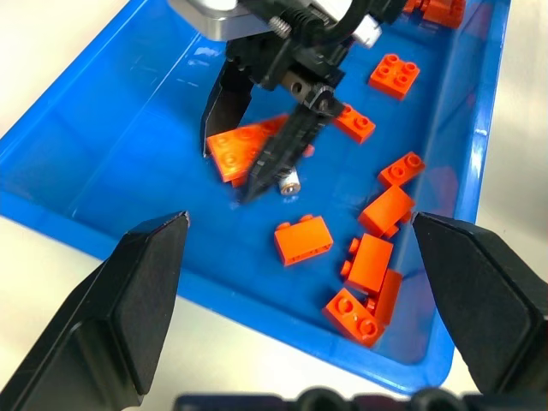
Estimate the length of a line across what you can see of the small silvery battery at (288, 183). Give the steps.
Physical size ~ 1.2 cm
Opposite edges: (279, 186), (299, 180)
Apparent size = sqrt((299 - 279)**2 + (186 - 180)**2) = 21 px
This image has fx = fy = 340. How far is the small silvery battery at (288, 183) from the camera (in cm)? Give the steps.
Distance from the camera = focal length * physical size / apparent size = 340 * 1.2 / 21 = 19.4 cm
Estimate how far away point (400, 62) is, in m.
0.254
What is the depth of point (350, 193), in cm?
21.4
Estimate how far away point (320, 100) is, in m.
0.163
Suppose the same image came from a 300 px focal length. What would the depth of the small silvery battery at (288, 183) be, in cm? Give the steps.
Distance from the camera = focal length * physical size / apparent size = 300 * 1.2 / 21 = 17.1 cm
